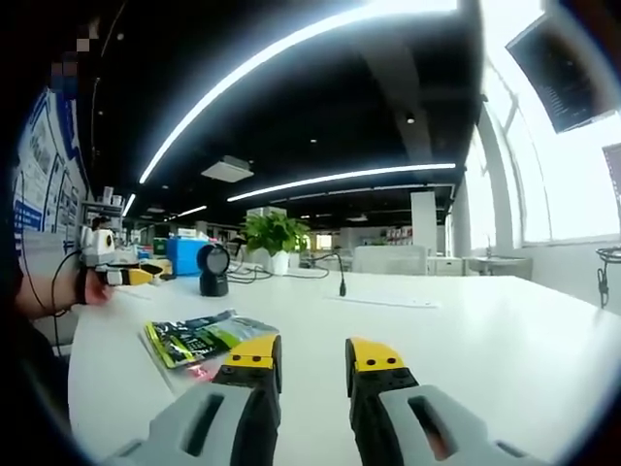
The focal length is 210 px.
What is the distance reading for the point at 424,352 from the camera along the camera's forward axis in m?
0.21

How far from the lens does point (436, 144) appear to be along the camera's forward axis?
292.1cm

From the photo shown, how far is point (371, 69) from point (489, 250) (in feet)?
8.56

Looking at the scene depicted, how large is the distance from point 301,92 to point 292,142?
1168 millimetres

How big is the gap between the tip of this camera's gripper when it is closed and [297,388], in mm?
94

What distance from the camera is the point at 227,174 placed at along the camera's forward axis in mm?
3985

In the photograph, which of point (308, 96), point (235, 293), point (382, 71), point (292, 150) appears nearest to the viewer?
point (235, 293)

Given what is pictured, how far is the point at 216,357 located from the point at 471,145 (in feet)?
13.40

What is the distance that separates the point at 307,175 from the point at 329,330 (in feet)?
14.69

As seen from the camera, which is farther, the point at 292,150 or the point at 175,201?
the point at 175,201

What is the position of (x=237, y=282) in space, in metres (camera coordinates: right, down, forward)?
(-0.306, 0.156, 0.685)

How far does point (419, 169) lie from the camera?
3.95 metres

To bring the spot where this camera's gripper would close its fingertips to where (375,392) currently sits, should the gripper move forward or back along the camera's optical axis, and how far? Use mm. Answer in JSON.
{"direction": "back", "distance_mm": 70}

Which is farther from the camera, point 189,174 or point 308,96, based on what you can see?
point 189,174

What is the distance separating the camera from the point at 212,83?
67.37 inches

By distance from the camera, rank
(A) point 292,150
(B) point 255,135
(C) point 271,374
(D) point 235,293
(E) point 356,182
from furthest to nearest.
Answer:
(E) point 356,182
(A) point 292,150
(B) point 255,135
(D) point 235,293
(C) point 271,374

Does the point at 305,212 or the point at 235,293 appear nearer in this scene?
the point at 235,293

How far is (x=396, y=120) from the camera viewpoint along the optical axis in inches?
98.05

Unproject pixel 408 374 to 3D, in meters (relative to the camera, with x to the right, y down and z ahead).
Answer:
(0.035, 0.055, 0.065)

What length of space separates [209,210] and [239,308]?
5.73m

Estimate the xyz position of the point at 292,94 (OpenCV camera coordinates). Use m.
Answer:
(-0.384, -1.854, 2.143)

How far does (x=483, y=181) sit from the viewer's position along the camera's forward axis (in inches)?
88.51

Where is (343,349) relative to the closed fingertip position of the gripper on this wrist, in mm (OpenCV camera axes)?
(15, 88, 112)

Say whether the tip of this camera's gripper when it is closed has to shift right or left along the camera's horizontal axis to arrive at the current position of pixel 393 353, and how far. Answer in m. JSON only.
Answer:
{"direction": "right", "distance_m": 0.022}

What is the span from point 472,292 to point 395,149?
11.350 feet

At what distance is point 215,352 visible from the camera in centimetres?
17.8

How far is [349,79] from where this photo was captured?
73.64 inches
